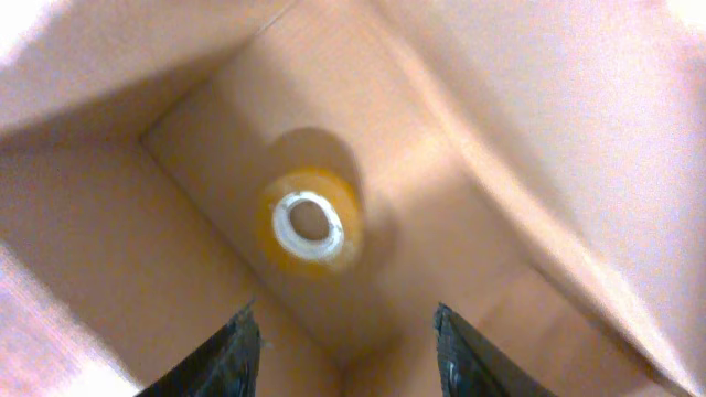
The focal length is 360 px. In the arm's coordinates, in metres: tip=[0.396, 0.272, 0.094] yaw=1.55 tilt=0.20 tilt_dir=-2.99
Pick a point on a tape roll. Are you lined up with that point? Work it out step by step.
Tape roll: pixel (310, 253)
Going straight down, the gripper lands at: (357, 219)
Offset right in the picture ~ -0.026 m
Offset up in the picture ~ -0.021 m
Picture right, in the arm's axes = (cos(yaw), sin(yaw)) = (cos(1.55), sin(1.55)) = (0.021, 1.000)
Picture up, in the arm's axes = (-sin(yaw), cos(yaw)) = (-1.000, 0.021)
Move = offset right * picture right + offset up * picture up = -0.026 * (0.021, 1.000) + (-0.021) * (-1.000, 0.021) = (0.020, -0.026) m
Goal = tip + move = (0.396, 0.272) + (0.020, -0.026) = (0.416, 0.246) m
Length of the move = sqrt(0.020**2 + (-0.026)**2) = 0.033 m
Lined up (within 0.02 m)? 0.033 >= 0.02, so no
